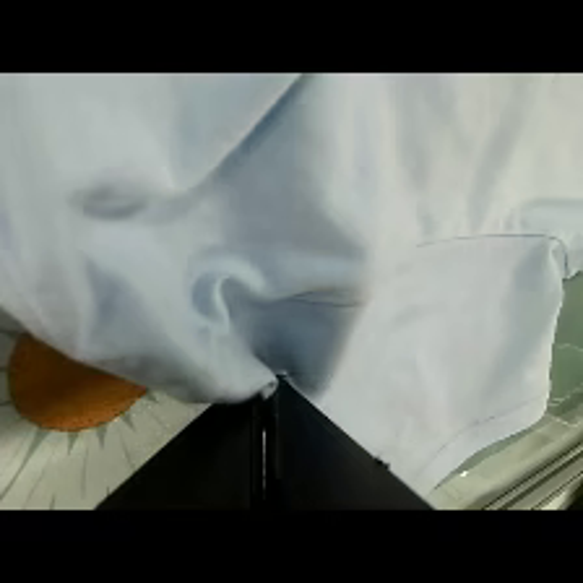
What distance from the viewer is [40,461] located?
145 mm

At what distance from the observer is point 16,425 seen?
0.452ft

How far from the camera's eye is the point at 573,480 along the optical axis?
432 millimetres

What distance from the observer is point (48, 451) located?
14.5 cm
